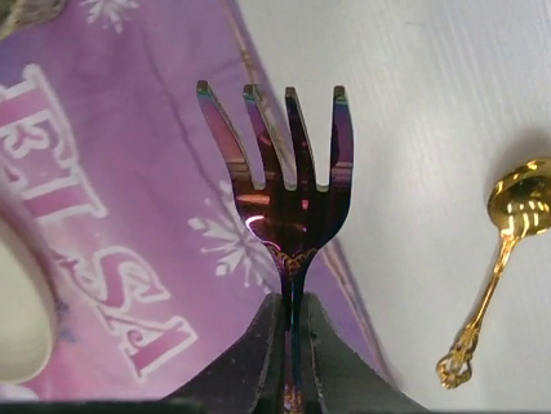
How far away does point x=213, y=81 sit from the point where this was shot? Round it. 26 cm
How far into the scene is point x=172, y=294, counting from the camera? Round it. 34 cm
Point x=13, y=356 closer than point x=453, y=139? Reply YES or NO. NO
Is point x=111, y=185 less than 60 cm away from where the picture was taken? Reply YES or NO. YES
